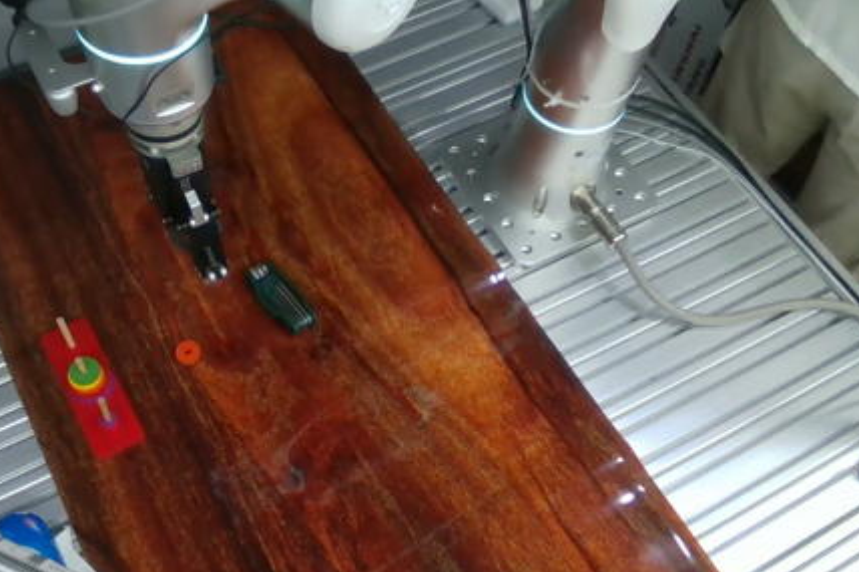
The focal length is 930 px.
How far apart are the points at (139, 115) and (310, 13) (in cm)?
17.7
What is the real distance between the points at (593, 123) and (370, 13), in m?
0.516
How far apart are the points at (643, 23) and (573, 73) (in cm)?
9.5
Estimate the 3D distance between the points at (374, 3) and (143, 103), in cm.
20.5
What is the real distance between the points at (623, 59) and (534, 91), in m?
0.121
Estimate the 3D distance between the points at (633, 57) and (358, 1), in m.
0.483
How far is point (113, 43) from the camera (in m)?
0.667
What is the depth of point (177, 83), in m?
0.714
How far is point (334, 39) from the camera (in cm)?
64.3
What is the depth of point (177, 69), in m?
0.706
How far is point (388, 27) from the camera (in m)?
0.660
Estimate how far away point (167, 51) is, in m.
0.682
